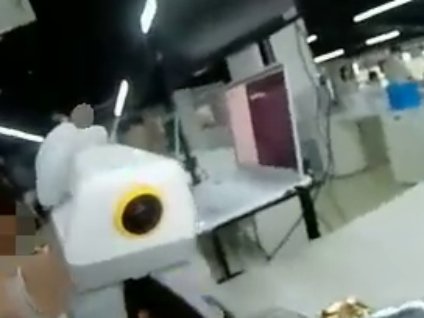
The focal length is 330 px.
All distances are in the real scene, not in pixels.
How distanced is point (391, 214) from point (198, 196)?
459mm

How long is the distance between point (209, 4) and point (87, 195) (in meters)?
0.661

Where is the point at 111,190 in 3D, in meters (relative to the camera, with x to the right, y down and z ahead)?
(-0.046, 0.014, 0.147)

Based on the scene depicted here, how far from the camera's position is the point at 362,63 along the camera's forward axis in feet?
14.317

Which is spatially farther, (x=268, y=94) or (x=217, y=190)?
(x=217, y=190)

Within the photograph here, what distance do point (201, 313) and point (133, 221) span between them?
0.061m

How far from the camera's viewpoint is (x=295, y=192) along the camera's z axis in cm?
64.1

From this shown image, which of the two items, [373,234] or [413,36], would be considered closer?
[373,234]

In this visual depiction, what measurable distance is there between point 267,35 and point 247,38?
2.18 inches

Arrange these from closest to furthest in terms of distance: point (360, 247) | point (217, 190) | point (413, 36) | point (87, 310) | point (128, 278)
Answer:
point (87, 310)
point (128, 278)
point (360, 247)
point (217, 190)
point (413, 36)

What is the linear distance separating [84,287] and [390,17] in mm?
5226

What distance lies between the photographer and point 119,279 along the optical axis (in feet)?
0.532

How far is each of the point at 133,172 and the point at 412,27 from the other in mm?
5217

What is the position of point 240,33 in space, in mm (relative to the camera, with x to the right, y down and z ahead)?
(48, -247, 618)

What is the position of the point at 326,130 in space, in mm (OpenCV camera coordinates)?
(1338, -357, 3736)

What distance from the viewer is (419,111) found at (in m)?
2.336

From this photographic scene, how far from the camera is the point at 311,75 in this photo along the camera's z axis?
4389 mm

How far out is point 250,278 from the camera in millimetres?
592

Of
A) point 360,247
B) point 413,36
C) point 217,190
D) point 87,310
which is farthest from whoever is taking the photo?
point 413,36

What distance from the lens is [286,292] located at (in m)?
0.505

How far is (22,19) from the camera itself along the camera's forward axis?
2.708m

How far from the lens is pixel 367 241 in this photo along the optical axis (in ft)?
1.894

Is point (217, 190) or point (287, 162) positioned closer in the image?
point (287, 162)
